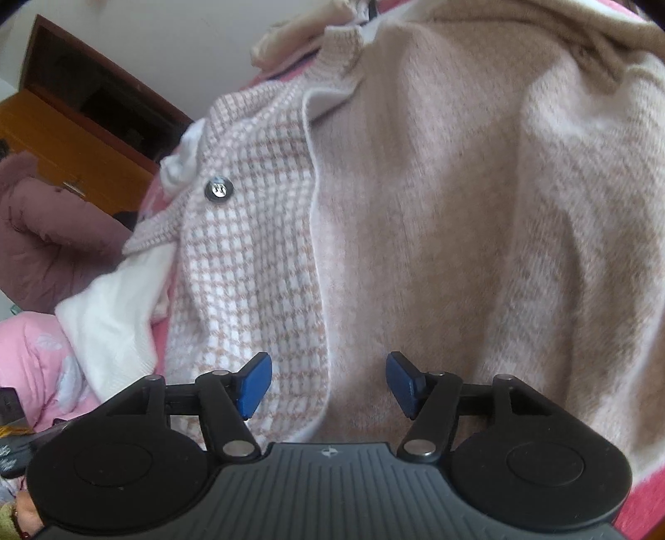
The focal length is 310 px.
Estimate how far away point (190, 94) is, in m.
1.488
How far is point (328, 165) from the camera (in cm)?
23.7
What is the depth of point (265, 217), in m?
0.220
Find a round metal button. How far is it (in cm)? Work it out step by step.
Position in the image: (217, 189)
Endpoints: (208, 200), (229, 179)
Apparent span = √((229 - 208)² + (200 - 179)²) = 30 px
Actual span ≈ 2.3 cm
Distance = focal length × actual span / apparent span = 310 × 2.3 / 30 = 23.8 cm
